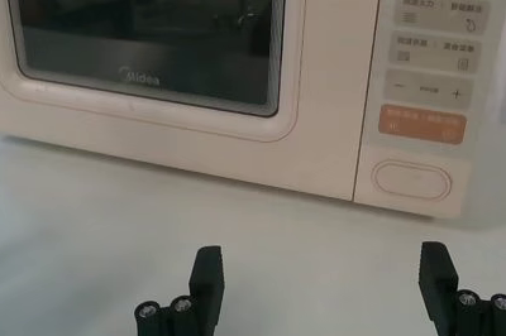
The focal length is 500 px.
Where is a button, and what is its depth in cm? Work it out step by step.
Pixel: (395, 178)
Endpoints: (373, 173), (449, 186)
Apparent size = √((449 - 373)² + (186 - 173)²) = 77 px
True size ≈ 5.5 cm
Depth = focal length × true size / apparent size = 500 × 5.5 / 77 = 35.7 cm
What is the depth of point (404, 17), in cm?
32.4
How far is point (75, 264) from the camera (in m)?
0.320
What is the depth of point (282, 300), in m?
0.307
